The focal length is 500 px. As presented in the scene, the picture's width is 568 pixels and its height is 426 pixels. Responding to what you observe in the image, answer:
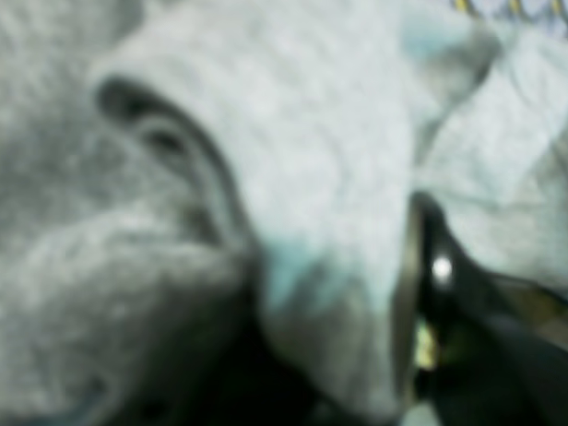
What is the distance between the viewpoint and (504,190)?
214mm

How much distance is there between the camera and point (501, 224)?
0.716 ft

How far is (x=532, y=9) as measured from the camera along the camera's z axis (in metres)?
0.250

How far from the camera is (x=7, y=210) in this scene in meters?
0.128
